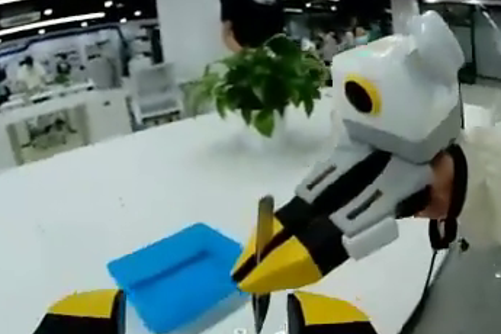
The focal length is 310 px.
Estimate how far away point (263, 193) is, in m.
0.649
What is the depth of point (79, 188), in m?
0.758
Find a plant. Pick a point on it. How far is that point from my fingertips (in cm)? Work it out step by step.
Where the fingertips would meet: pixel (219, 287), depth ≈ 11.6 cm
Plant: pixel (256, 82), depth ≈ 75.1 cm
Forward = object depth - fingertip depth = 75.1 - 11.6 = 63.5 cm
Right of the fingertips ≈ 11.1 cm
Down from the fingertips ≈ -21.4 cm
Straight-line distance = √(forward² + right² + down²) = √(63.5² + 11.1² + (-21.4)²) = 67.9 cm
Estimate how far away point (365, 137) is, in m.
0.177
